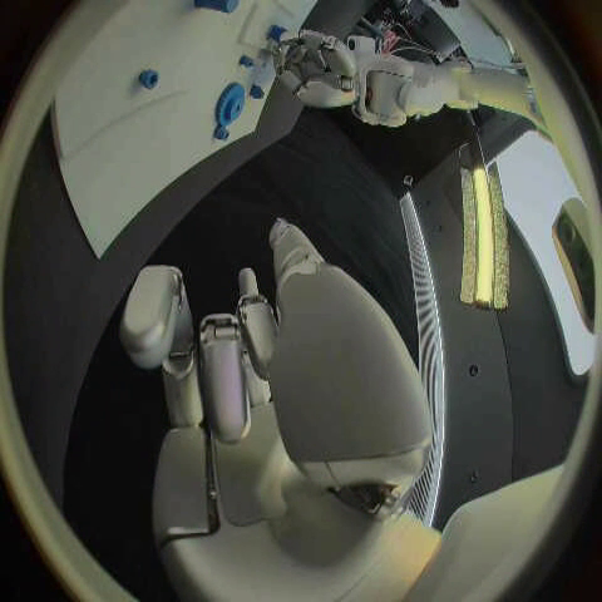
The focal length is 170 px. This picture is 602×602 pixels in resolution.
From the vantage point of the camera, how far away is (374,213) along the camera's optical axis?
1605 mm

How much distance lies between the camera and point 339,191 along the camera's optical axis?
1351 millimetres

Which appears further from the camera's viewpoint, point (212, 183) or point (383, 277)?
point (383, 277)

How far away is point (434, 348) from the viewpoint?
121.0 cm

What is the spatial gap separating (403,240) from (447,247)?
0.57 meters

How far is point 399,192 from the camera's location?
8.226 ft

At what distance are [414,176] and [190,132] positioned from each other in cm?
341.9

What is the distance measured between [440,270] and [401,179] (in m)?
1.74

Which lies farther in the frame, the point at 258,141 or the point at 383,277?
the point at 383,277

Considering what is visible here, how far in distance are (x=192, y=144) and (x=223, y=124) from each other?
5.9cm

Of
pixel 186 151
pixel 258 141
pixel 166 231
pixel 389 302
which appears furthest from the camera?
pixel 389 302

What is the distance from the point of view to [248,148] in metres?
0.39

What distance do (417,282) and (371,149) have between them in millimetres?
1928

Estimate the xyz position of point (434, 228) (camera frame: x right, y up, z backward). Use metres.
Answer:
(1.786, 0.754, -1.687)

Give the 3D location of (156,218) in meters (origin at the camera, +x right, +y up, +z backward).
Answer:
(-0.221, 0.104, -0.199)

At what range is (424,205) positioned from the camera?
197.6cm

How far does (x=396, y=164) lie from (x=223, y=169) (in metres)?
3.13

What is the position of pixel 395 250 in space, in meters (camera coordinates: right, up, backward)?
(1.076, 0.447, -1.627)

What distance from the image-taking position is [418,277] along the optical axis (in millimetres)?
1656

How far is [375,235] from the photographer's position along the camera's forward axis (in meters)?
1.46

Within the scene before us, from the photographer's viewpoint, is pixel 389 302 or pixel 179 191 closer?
pixel 179 191

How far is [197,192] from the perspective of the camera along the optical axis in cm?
28.6

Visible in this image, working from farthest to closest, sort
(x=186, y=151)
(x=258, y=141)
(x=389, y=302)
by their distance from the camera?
(x=389, y=302) → (x=258, y=141) → (x=186, y=151)
